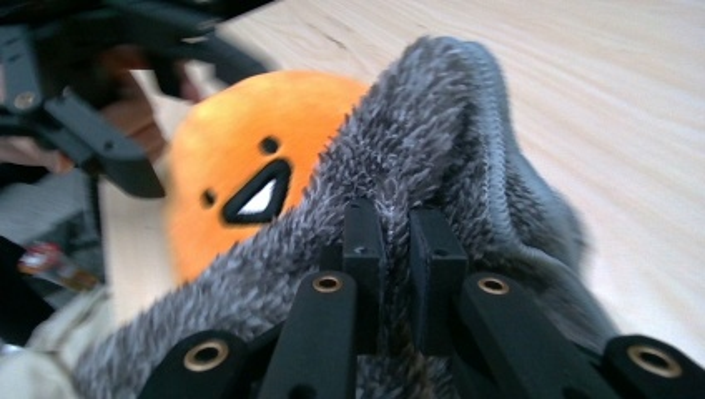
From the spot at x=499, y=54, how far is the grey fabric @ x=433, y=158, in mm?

281

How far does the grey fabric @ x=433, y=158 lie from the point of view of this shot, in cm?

8.9

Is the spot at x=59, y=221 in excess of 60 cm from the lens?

Yes.

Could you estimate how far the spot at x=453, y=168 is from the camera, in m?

0.094

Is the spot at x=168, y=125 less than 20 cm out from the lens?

No.

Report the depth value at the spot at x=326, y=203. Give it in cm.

9.4

